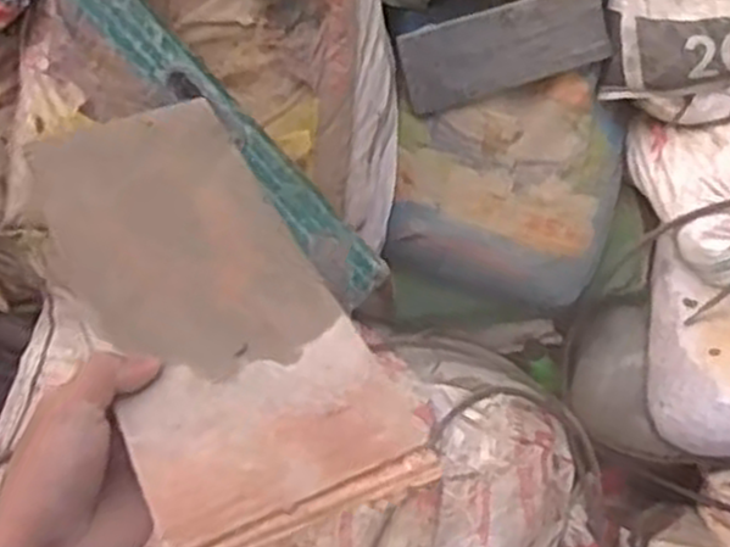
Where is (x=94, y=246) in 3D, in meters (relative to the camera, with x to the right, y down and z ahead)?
(-0.155, -0.016, 0.547)

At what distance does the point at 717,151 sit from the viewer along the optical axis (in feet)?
4.228

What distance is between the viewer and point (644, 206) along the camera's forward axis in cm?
131.8

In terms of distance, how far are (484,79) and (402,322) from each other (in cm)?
37.6

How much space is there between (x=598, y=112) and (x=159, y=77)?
0.615m

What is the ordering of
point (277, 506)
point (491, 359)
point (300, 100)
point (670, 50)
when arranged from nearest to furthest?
point (277, 506)
point (300, 100)
point (670, 50)
point (491, 359)

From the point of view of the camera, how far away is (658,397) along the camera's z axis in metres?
1.322

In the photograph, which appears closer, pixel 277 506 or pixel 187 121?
pixel 277 506

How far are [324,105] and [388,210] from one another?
0.191 m

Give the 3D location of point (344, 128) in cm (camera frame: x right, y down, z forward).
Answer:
(-2.5, -17.7, 115.7)

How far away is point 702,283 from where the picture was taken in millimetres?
1289

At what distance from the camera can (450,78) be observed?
1.276 m

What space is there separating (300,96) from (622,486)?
32.81 inches

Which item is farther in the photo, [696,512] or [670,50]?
[696,512]

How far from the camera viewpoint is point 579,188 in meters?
1.292

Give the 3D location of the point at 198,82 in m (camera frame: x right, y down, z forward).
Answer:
(-0.188, -0.216, 1.069)

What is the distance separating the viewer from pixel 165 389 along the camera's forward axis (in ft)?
1.566

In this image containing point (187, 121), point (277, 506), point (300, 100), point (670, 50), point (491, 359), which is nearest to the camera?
point (277, 506)

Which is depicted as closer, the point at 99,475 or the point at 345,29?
the point at 99,475

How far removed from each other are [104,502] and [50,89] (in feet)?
2.680

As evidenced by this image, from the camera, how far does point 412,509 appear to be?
1279 mm

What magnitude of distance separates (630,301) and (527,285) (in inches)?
6.49

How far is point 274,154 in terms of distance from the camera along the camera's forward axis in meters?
1.064
